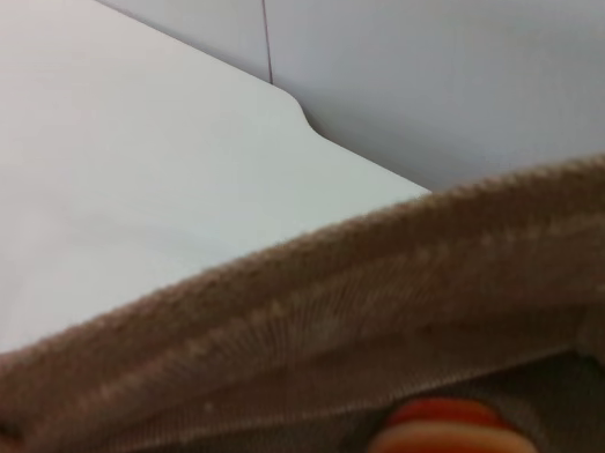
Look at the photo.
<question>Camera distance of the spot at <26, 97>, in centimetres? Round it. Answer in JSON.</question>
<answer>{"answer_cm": 53}</answer>
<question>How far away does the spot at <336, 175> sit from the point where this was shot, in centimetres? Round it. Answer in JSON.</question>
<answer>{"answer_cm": 44}</answer>
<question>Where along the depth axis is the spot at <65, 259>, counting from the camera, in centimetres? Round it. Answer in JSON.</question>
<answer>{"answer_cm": 40}</answer>
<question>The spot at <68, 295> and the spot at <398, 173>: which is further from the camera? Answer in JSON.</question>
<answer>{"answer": "spot at <398, 173>"}</answer>
